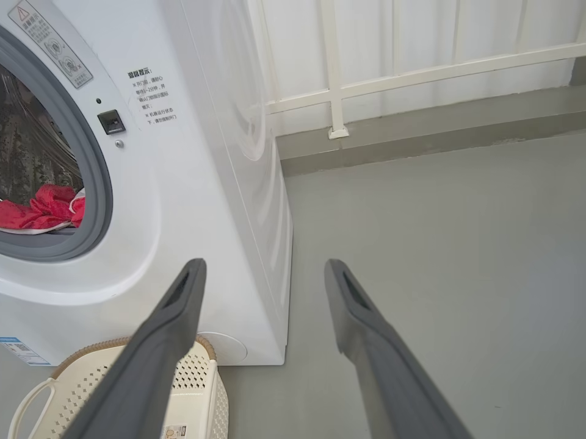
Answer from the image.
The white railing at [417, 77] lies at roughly 987 mm from the camera.
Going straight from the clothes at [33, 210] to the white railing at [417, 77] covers 1068 mm.
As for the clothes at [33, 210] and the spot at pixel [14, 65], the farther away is the clothes at [33, 210].
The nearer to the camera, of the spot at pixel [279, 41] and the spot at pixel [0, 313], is the spot at pixel [0, 313].
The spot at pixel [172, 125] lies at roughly 263 mm from the camera.
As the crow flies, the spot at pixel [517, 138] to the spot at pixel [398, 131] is 331 mm.
